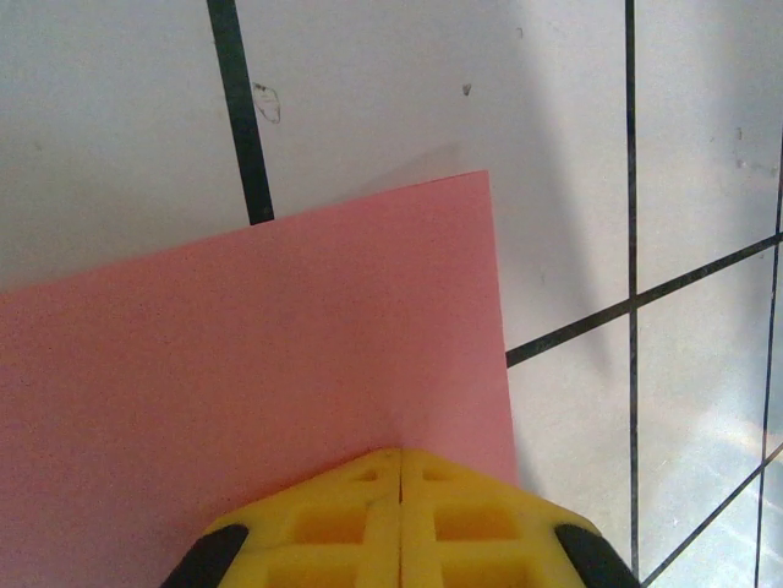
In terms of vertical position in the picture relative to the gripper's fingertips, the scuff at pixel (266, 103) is further up.
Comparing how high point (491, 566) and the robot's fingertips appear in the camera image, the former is lower.
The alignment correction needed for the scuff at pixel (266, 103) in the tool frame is 0.02 meters to the left and 0.07 meters up.
